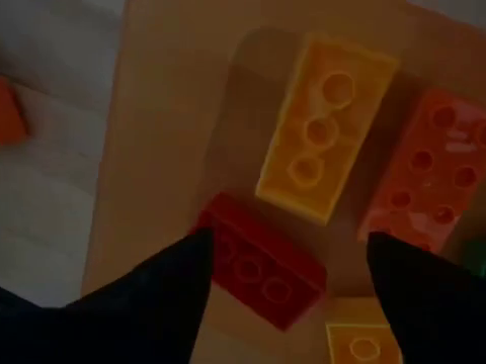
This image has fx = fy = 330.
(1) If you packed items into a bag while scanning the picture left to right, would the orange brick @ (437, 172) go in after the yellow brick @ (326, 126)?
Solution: Yes.
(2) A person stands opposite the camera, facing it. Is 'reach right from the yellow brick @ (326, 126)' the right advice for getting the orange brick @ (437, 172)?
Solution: No.
